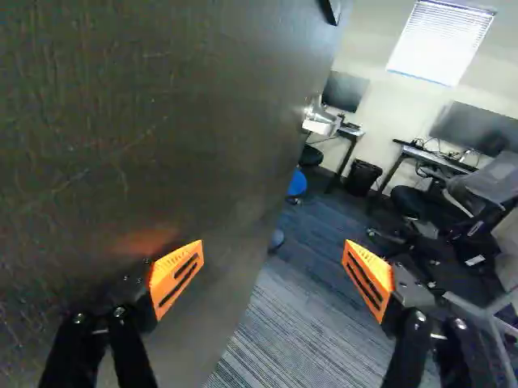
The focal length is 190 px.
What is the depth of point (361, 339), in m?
1.042
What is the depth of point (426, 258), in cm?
172.6
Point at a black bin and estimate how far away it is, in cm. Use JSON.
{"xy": [362, 178], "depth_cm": 245.1}
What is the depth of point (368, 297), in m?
0.138
